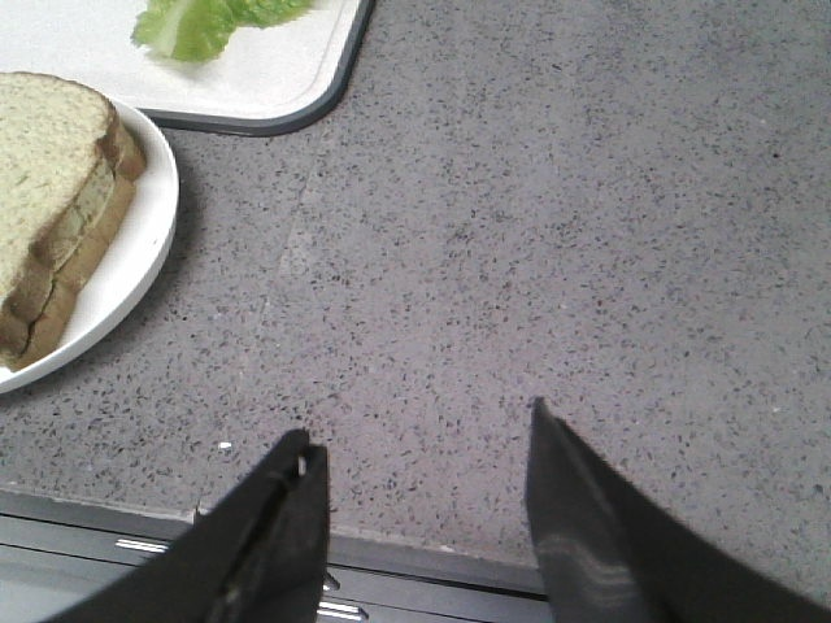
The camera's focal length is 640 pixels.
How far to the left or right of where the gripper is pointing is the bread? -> Left 6.2 inches
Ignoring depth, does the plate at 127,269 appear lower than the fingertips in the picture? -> Nope
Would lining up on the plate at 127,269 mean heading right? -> Nope
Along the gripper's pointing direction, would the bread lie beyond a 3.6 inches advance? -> Yep
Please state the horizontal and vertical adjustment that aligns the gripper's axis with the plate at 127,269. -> Left 5.3 inches; down 0.8 inches
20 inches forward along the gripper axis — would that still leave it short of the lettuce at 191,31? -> Nope
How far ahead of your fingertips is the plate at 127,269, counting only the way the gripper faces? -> Around 7.2 inches
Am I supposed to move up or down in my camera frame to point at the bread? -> Up
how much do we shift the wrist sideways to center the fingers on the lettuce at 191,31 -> Left 5.0 inches
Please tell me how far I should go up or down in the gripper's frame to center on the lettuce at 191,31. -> Up 3.3 inches
